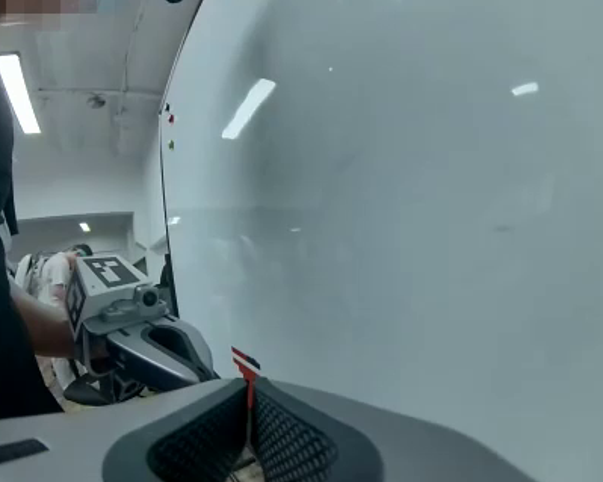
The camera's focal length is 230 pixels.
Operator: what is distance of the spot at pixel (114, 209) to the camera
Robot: Maybe 264.9 cm.
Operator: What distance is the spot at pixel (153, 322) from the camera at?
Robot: It's 20.1 cm away.
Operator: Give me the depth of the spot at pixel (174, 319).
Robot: Roughly 22.7 cm.
